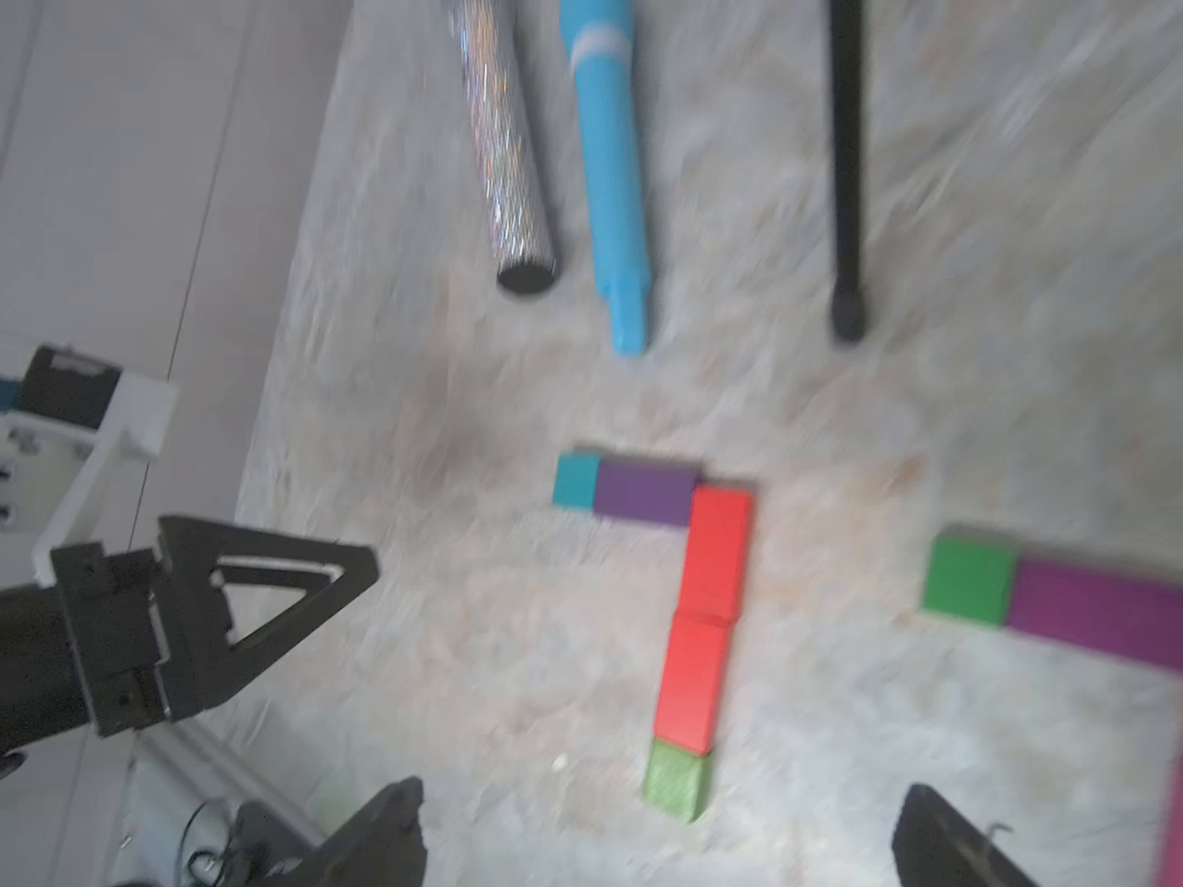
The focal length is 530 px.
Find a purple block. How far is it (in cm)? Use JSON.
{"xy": [1143, 621], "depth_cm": 19.0}
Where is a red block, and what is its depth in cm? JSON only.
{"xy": [700, 638], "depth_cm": 26.4}
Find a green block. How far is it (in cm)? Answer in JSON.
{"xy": [969, 585], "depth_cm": 21.5}
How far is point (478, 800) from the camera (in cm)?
33.4
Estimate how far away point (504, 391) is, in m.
0.37
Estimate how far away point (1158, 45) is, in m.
0.22
